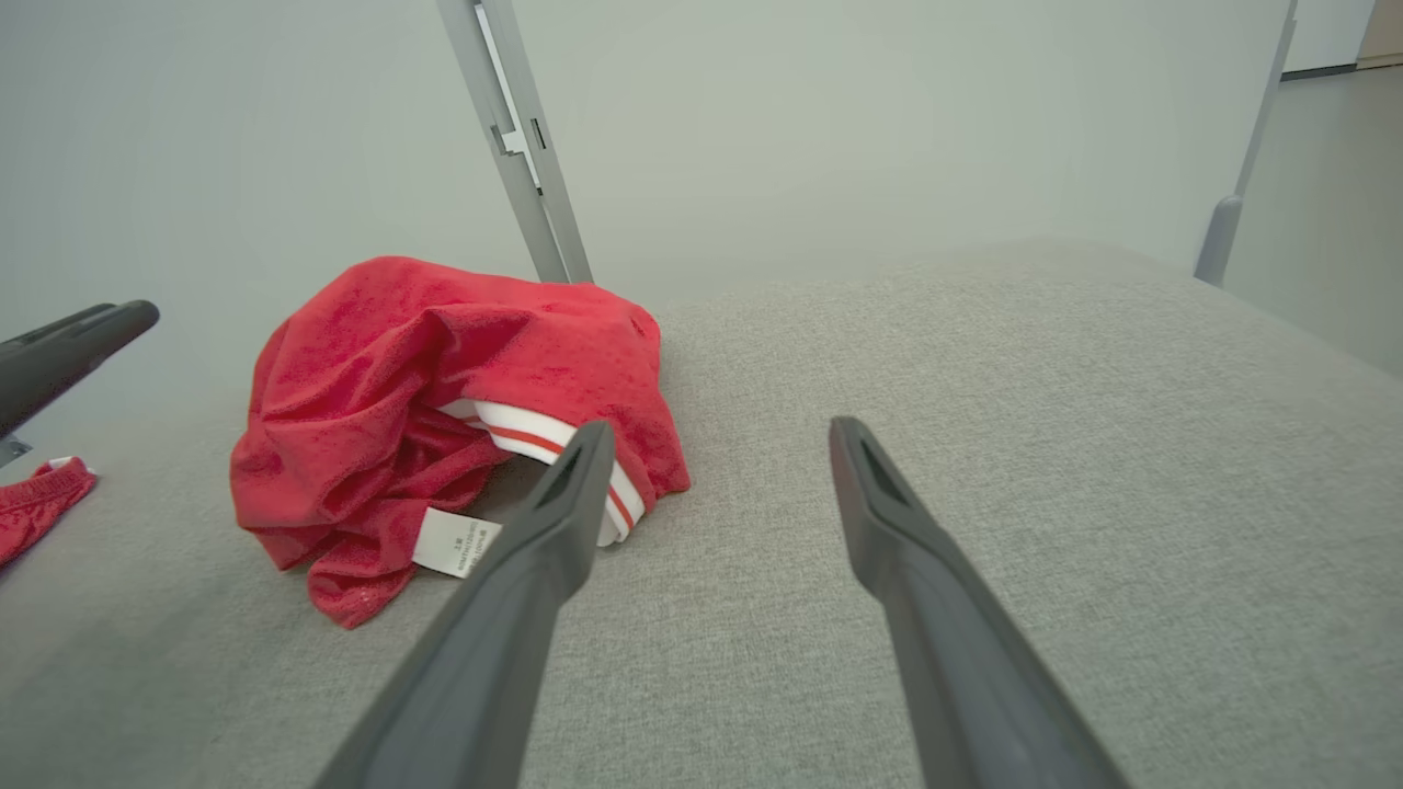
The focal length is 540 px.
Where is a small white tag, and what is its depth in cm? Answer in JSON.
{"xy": [455, 538], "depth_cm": 23.0}
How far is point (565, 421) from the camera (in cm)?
20.1
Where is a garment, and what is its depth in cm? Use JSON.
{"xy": [441, 368], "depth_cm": 21.9}
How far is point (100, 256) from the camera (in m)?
0.70
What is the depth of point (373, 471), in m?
0.21
